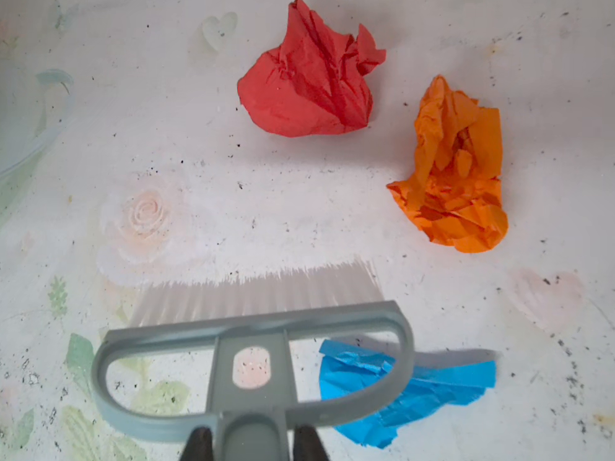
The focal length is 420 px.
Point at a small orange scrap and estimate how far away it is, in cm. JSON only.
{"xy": [448, 197], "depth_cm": 24.2}
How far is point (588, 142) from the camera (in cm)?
23.9
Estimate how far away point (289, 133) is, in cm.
29.5
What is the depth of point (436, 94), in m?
0.23
